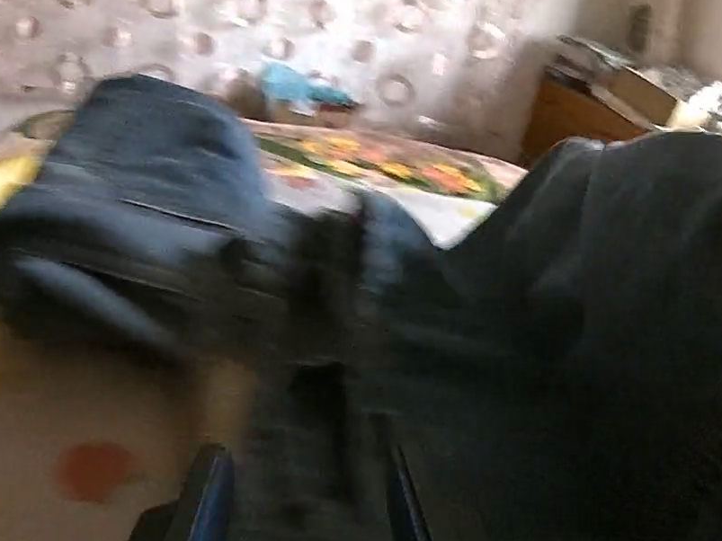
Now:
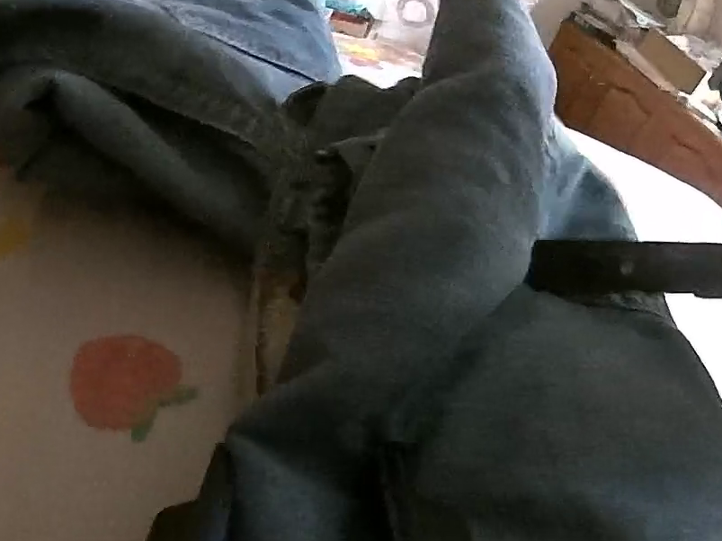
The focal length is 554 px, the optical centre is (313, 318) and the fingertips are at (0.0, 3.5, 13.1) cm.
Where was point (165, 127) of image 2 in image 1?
[121, 289]
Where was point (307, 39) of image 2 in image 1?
[230, 191]
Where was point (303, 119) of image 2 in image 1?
[228, 266]
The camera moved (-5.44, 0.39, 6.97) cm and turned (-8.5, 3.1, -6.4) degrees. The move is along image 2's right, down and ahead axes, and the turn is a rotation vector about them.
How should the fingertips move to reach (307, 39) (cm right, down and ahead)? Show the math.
In image 1: (230, 191)
Lens distortion: large, but it mostly cancels out here
Without the rotation = (230, 191) rotated by (8.5, -3.1, 6.4) degrees = (215, 88)
Shift in x = 215 − 307 = -92 px
Pixels from centre = 215 − 313 = -98 px
Depth = (focal length × move right − pixels from centre × move ahead) / shift = (554 × (-5.44) − (-98) × 6.97) / (-92) = (-3013.76 − (-683.06)) / (-92) = -2330.7 / (-92) = 25.3 cm
Right of the camera ≈ -0.3 cm
Down from the camera ≈ -14.1 cm
From the fingertips = (right, down, depth) − fingertips = (-0.3, -14.1, 25.3) − (0.0, 3.5, 13.1) = (-0.3, -17.6, 12.2) cm
Between the fingers? no
